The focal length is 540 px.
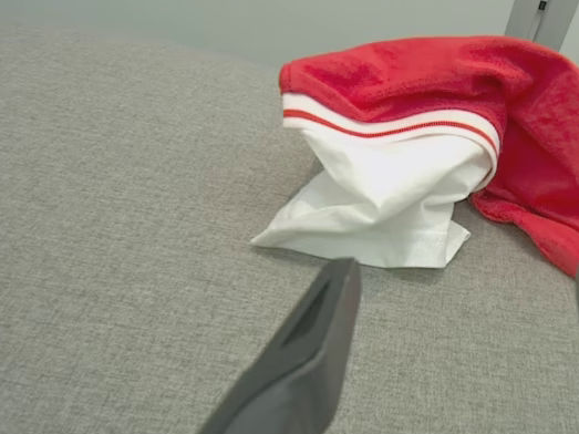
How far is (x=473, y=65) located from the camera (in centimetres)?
23.6

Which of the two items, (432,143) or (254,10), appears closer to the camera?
(432,143)

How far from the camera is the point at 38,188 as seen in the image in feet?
0.92

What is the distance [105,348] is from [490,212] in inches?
7.52

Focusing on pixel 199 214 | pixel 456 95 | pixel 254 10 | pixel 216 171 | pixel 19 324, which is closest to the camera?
pixel 19 324

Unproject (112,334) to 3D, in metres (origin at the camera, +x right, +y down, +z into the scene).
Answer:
(-0.061, 0.043, 0.217)

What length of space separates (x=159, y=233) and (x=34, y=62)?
0.648 ft

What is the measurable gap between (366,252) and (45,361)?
0.13 meters

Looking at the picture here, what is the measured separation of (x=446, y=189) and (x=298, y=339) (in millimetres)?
170

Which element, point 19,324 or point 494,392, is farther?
point 19,324

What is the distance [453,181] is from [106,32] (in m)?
0.33

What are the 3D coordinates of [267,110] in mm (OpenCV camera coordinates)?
(-12, -69, 373)

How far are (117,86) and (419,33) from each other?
431mm

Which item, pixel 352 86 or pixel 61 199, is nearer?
pixel 352 86

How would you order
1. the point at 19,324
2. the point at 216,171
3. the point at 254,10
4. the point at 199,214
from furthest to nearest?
the point at 254,10, the point at 216,171, the point at 199,214, the point at 19,324

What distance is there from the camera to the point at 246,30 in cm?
73.0

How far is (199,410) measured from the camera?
193 millimetres

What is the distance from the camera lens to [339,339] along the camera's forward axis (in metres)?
0.09

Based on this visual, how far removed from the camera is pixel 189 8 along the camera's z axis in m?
0.73

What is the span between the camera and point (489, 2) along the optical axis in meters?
0.64

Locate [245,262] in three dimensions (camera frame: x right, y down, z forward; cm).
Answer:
(-1.8, 2.0, 24.9)

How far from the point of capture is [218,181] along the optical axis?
296 millimetres

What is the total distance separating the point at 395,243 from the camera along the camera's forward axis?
9.52 inches
